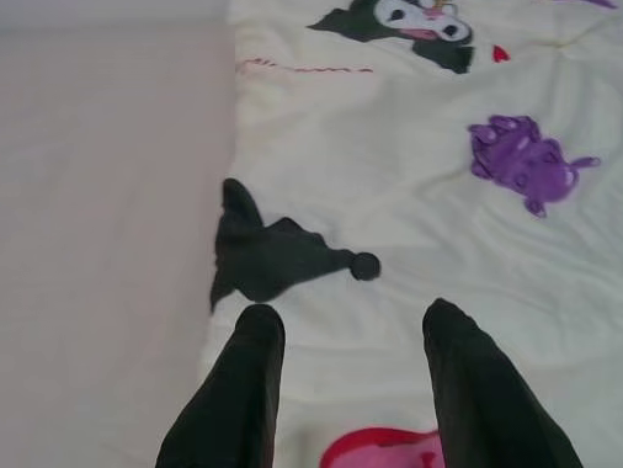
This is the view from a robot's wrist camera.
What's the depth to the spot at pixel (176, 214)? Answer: Approximately 0.425 meters.
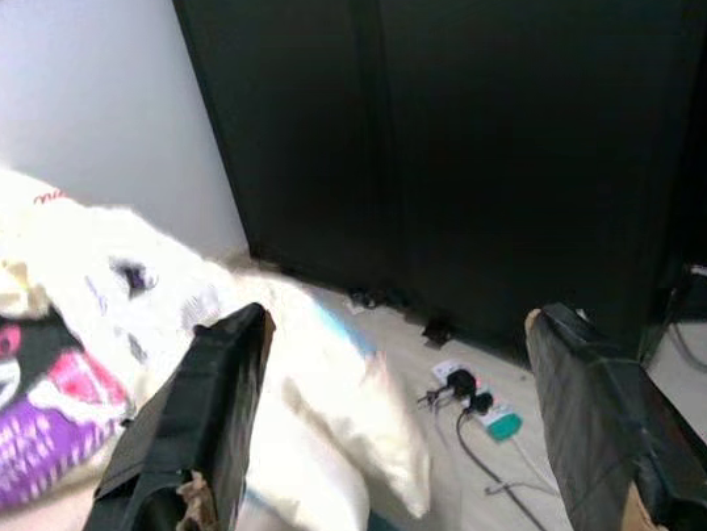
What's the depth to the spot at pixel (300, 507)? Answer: Approximately 0.362 meters.
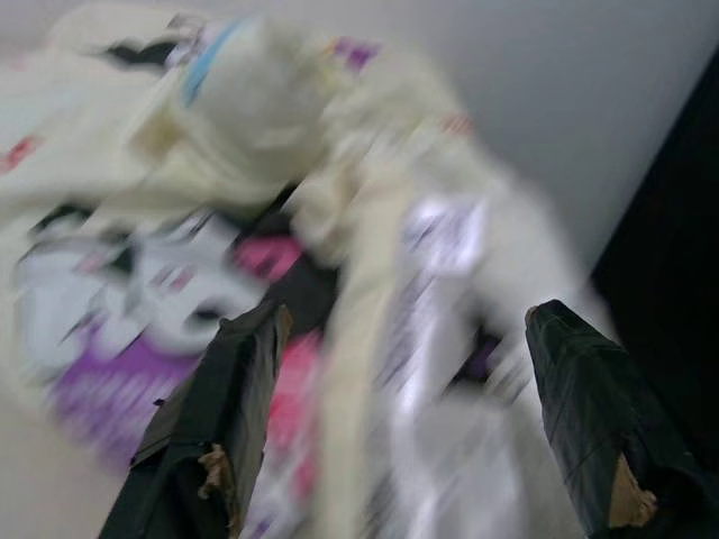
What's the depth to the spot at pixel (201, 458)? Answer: Approximately 0.064 meters.
